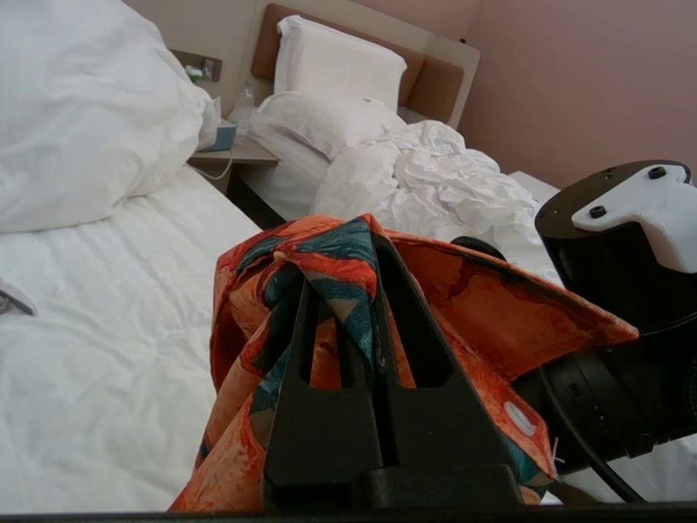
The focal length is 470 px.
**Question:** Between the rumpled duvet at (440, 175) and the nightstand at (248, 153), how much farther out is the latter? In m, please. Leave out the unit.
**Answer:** 0.36

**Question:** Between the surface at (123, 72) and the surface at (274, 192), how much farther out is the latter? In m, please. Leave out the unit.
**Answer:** 0.84

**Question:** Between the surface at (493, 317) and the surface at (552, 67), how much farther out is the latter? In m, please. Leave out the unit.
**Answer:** 2.07

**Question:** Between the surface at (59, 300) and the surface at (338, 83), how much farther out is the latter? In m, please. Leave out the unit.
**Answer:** 1.29

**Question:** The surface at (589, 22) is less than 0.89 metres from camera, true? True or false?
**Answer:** false

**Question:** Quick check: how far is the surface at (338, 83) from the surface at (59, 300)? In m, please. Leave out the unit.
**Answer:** 1.56

